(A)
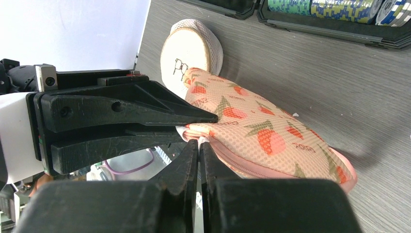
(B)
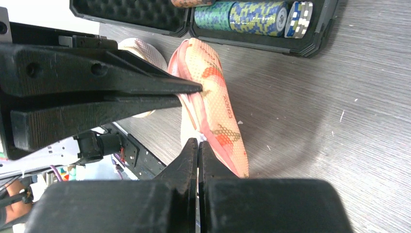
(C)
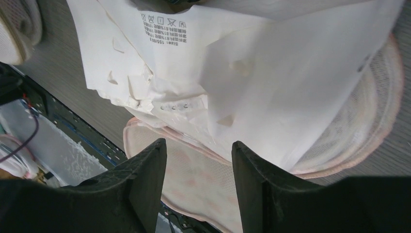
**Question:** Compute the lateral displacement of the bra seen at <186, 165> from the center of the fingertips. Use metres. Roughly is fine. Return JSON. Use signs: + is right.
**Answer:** {"right_m": -0.02}

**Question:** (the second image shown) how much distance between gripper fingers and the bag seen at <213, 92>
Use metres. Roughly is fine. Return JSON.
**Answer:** {"value_m": 0.05}

